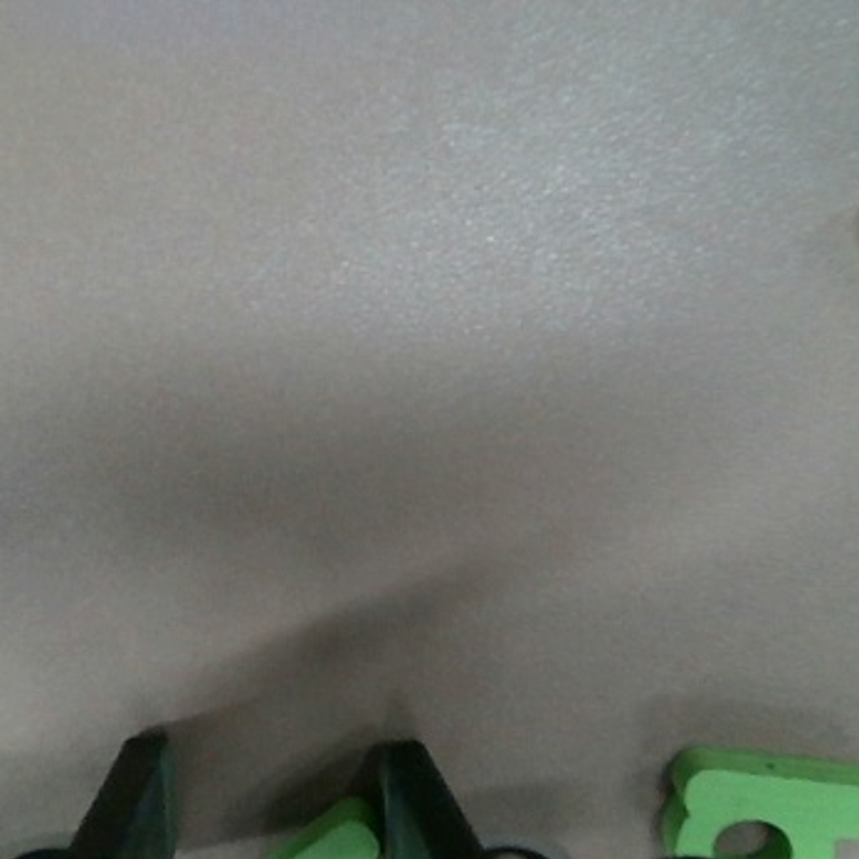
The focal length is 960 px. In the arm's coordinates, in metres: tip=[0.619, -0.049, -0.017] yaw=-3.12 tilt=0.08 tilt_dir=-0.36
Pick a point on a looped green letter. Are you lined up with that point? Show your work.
Looped green letter: pixel (331, 852)
Going straight down, the gripper lands at: (277, 785)
Gap right in the picture ≈ 0.011 m
Gap up in the picture ≈ -0.002 m
Picture right, in the arm's axes = (cos(yaw), sin(yaw)) = (cos(-3.12), sin(-3.12)) = (-1.000, -0.022)
Picture up, in the arm's axes = (-sin(yaw), cos(yaw)) = (0.022, -1.000)
Move = gap right * picture right + gap up * picture up = 0.011 * (-1.000, -0.022) + (-0.002) * (0.022, -1.000) = (-0.011, 0.002) m
Goal = tip + move = (0.619, -0.049) + (-0.011, 0.002) = (0.608, -0.047) m
Length of the move = sqrt((-0.011)^2 + 0.002^2) = 0.011 m
Lined up (within 0.02 m)? 0.011 < 0.02, so yes
